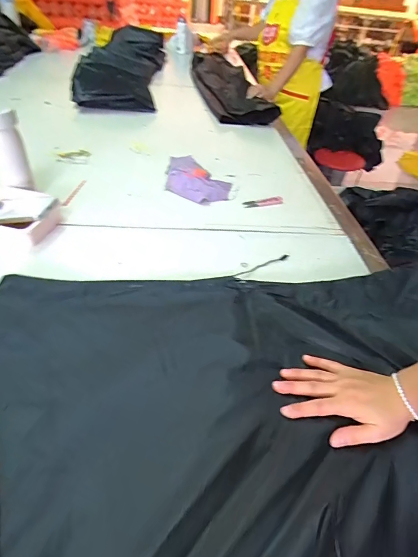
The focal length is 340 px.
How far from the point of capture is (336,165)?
2.059 m

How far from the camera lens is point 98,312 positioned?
516 mm

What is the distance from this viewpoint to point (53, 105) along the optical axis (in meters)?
1.182

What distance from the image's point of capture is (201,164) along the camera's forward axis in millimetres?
936

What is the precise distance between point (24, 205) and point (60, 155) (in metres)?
0.271

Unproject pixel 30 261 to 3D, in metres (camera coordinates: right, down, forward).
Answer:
(-0.304, -0.029, 0.587)

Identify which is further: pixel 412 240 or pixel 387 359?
pixel 412 240

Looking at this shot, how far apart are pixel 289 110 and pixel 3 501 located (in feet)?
6.130

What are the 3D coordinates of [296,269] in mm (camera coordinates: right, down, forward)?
(160, -17, 630)

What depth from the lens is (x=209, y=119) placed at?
4.004 feet

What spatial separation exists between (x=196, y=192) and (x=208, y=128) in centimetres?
52.4

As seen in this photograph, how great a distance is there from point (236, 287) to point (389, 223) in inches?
28.33

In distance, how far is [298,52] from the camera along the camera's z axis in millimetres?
1582

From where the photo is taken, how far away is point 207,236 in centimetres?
68.6

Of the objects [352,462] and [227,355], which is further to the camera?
[227,355]

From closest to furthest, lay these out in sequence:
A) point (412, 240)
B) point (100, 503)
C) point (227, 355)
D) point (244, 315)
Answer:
1. point (100, 503)
2. point (227, 355)
3. point (244, 315)
4. point (412, 240)

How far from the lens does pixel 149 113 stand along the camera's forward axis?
1187 millimetres

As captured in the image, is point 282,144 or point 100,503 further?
point 282,144

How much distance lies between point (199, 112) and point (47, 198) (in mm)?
840

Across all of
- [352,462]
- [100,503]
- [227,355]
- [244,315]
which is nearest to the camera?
[100,503]

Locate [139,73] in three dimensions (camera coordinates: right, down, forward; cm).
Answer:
(-30.6, -90.0, 150.7)

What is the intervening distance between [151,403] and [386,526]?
275 millimetres

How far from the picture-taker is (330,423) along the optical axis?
0.416 meters
